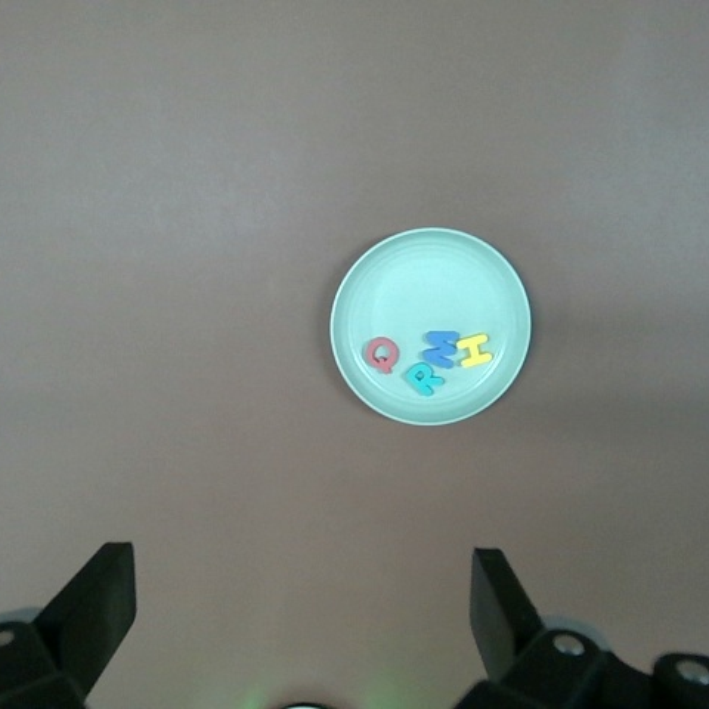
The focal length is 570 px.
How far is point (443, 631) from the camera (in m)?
0.67
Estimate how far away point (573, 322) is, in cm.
58.7
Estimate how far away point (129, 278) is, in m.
0.61
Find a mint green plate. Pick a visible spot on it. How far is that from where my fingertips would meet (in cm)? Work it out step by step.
Where the fingertips would meet: at (304, 577), depth ≈ 16.4 cm
Mint green plate: at (421, 281), depth ≈ 58.5 cm
Ahead = object depth - fingertip depth = 58.5 - 16.4 = 42.1 cm
Right of the fingertips ≈ 9.4 cm
Down from the fingertips ≈ -14.3 cm
Total distance = √(ahead² + right² + down²) = √(42.1² + 9.4² + (-14.3)²) = 45.4 cm
